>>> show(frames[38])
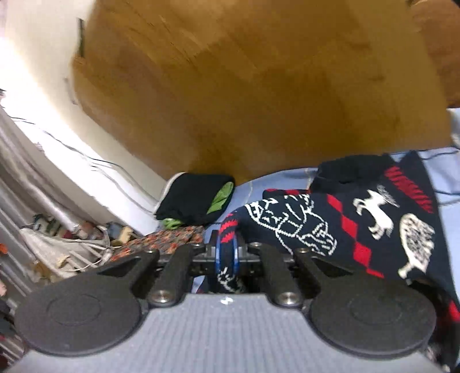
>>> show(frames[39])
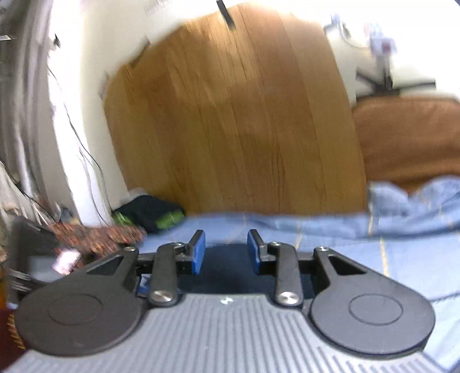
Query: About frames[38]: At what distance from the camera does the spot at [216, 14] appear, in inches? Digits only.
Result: 9.4
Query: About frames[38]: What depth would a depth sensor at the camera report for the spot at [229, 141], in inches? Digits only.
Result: 16.6
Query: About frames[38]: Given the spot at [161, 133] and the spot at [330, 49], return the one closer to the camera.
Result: spot at [330, 49]
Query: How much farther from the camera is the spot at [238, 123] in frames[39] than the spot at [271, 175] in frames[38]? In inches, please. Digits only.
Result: 4.4
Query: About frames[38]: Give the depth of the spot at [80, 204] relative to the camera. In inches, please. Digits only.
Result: 27.2
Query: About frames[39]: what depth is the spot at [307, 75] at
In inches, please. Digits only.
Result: 16.4
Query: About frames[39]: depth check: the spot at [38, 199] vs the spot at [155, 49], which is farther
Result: spot at [38, 199]
